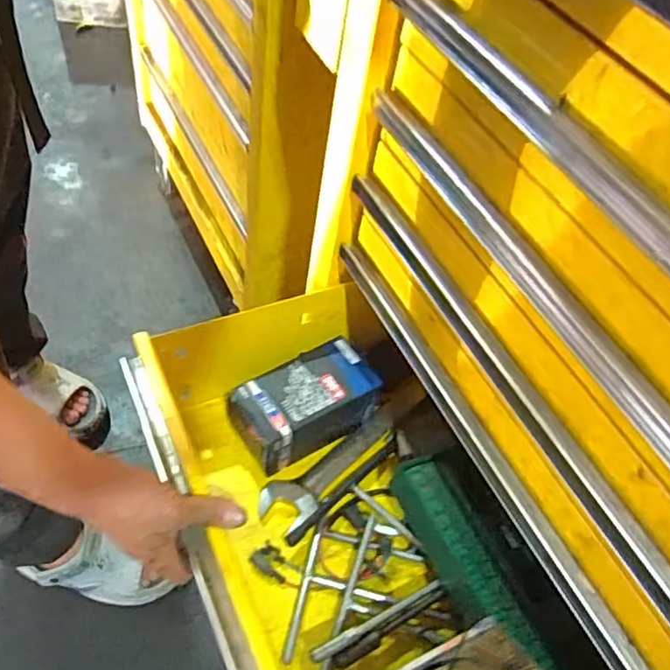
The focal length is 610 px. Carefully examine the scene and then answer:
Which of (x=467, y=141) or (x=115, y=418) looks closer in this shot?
(x=467, y=141)

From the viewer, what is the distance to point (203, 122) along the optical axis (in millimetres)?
1105

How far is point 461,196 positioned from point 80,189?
4.356ft

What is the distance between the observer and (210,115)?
3.509 feet

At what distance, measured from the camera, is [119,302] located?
4.326 feet

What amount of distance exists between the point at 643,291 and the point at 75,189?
4.846 feet

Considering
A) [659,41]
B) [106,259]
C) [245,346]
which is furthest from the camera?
[106,259]

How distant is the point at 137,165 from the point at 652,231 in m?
1.51

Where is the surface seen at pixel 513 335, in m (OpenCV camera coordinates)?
(0.127, 0.004, 0.471)

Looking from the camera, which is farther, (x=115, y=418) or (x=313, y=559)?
(x=115, y=418)

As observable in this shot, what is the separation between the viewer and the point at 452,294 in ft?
1.68

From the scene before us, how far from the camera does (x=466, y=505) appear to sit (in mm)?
614

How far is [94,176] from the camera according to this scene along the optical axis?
1589 millimetres

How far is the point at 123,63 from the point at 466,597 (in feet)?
6.92

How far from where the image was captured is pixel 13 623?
87.9 centimetres

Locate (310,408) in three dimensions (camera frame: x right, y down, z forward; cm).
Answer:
(-2.8, 8.0, 65.2)

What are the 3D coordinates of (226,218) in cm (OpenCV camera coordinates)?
(-20.0, -20.4, 112.7)

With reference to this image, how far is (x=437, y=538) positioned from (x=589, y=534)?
0.18 metres

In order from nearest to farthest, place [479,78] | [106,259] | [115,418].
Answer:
[479,78], [115,418], [106,259]

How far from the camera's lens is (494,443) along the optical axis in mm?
522

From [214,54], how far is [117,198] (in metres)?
0.69

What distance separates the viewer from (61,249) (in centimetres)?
138.4

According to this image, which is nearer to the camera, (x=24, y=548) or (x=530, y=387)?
(x=530, y=387)
